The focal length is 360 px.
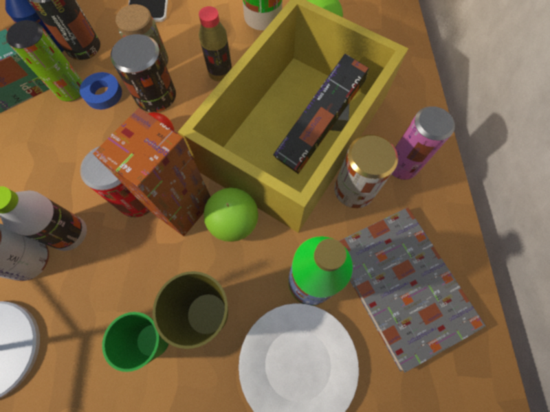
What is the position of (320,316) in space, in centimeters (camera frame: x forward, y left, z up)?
(50.1, -6.4, -15.7)

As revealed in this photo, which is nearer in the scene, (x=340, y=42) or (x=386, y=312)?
(x=386, y=312)

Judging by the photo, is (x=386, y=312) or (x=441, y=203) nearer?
(x=386, y=312)

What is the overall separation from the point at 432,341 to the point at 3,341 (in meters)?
0.59

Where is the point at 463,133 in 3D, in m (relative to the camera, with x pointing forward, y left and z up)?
(0.668, -0.354, 0.137)

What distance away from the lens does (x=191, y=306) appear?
51.4 centimetres

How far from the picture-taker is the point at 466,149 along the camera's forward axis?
2.166ft

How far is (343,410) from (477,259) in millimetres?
298

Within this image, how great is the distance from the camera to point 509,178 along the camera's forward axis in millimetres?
548

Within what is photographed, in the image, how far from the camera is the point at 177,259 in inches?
21.34

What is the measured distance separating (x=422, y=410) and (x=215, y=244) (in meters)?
0.37

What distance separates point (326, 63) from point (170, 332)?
50.5cm

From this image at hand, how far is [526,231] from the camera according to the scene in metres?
0.52

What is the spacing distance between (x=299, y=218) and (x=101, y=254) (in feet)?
1.02

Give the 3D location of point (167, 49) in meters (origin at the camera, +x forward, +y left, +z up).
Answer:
(0.681, 0.206, 0.300)

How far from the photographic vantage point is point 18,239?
0.48m

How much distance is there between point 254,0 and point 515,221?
57.1 cm

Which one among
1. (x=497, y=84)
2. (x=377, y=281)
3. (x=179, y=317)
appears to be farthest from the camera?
(x=497, y=84)

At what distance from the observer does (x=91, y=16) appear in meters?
0.71

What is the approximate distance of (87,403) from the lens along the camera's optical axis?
18.71 inches

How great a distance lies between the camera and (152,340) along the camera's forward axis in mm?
498

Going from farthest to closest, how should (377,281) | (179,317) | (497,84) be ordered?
(497,84) → (377,281) → (179,317)
